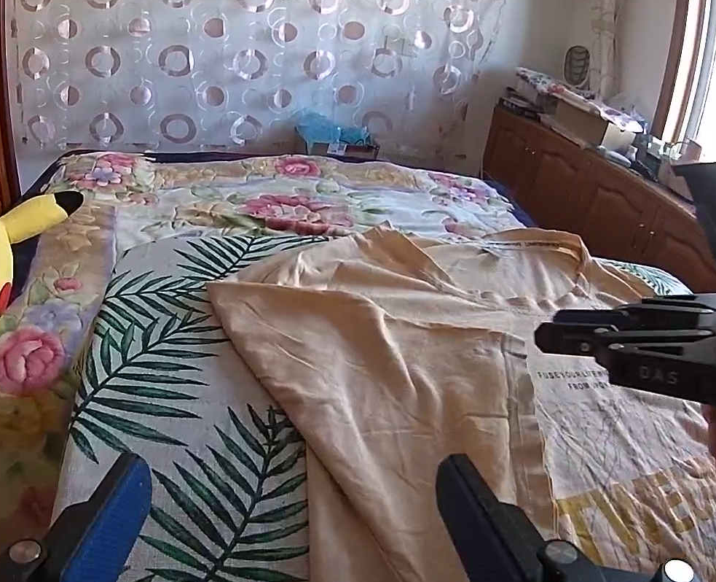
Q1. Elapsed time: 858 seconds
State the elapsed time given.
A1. The elapsed time is 858 seconds.

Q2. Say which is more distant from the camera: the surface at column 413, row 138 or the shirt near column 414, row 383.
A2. surface at column 413, row 138

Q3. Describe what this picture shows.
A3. A peach-coloured shirt with printed lettering lies partly folded on a bed with leaf-patterned and floral covers, with black gripper parts in the foreground and a wooden cabinet by the window.

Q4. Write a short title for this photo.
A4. Shirt laid out on a bed

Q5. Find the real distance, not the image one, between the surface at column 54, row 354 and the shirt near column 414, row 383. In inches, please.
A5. 18.4

